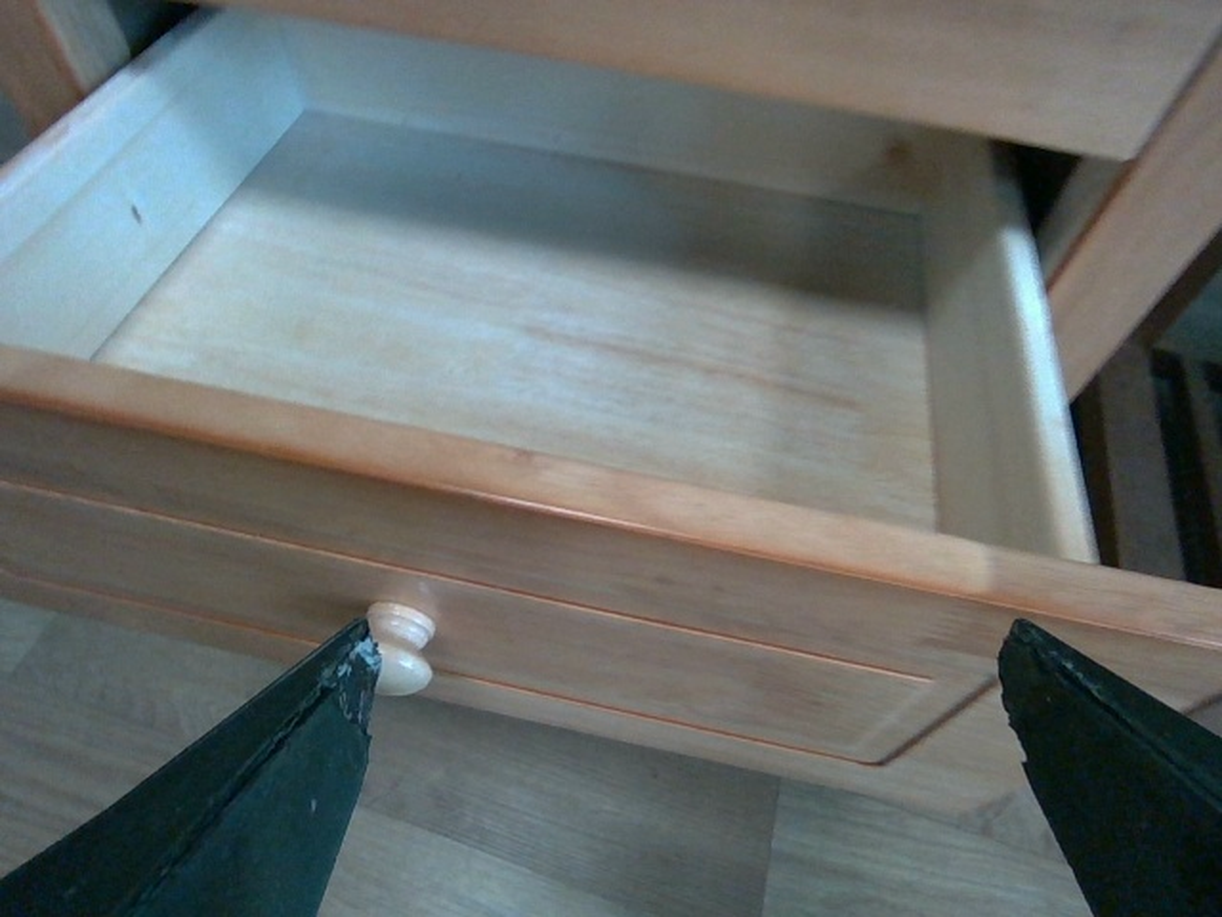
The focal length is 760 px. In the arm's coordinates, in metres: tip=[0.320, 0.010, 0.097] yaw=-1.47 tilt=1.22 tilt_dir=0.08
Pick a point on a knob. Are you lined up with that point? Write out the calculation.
Knob: pixel (401, 629)
Where the gripper would land if lowered vertically: (615, 879)
Offset right in the image ≈ -0.059 m
Offset up in the image ≈ 0.046 m
Image right, in the arm's axes = (cos(yaw), sin(yaw)) = (cos(-1.47), sin(-1.47)) = (0.101, -0.995)
Image up, in the arm's axes = (-sin(yaw), cos(yaw)) = (0.995, 0.101)
Move = offset right × image right + offset up × image up = -0.059 × (0.101, -0.995) + 0.046 × (0.995, 0.101) = (0.040, 0.063) m
Target = tip + move = (0.320, 0.010) + (0.040, 0.063) = (0.360, 0.073) m
Length of the move = √(0.040² + 0.063²) = 0.075 m
Lined up (within 0.02 m)? 0.075 ≥ 0.02, so no
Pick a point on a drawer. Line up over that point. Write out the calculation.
Drawer: pixel (669, 373)
Where the gripper would land if lowered vertically: (615, 879)
Offset right in the image ≈ 0.021 m
Offset up in the image ≈ 0.185 m
Image right, in the arm's axes = (cos(yaw), sin(yaw)) = (cos(-1.47), sin(-1.47)) = (0.101, -0.995)
Image up, in the arm's axes = (-sin(yaw), cos(yaw)) = (0.995, 0.101)
Move = offset right × image right + offset up × image up = 0.021 × (0.101, -0.995) + 0.185 × (0.995, 0.101) = (0.186, -0.002) m
Target = tip + move = (0.320, 0.010) + (0.186, -0.002) = (0.506, 0.008) m
Length of the move = √(0.186² + (-0.002)²) = 0.186 m
Lined up before moving (within 0.02 m)? 0.186 ≥ 0.02, so no
